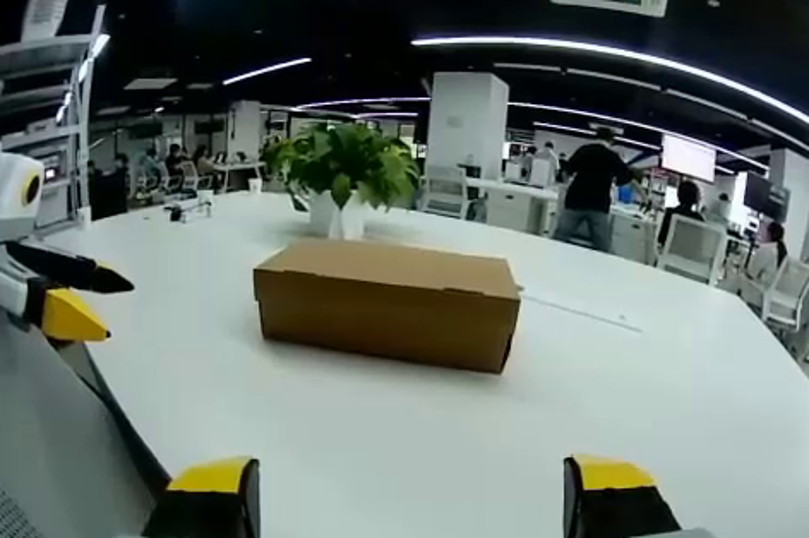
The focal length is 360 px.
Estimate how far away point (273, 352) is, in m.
0.402
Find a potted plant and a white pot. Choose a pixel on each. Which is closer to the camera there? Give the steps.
Potted plant: pixel (353, 168), depth ≈ 77.2 cm
White pot: pixel (333, 223), depth ≈ 85.3 cm
Comparison: 77.2 < 85.3
Answer: potted plant
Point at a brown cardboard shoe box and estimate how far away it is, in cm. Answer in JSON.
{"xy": [357, 297], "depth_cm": 38.3}
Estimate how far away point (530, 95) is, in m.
5.276
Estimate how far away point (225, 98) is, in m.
5.339
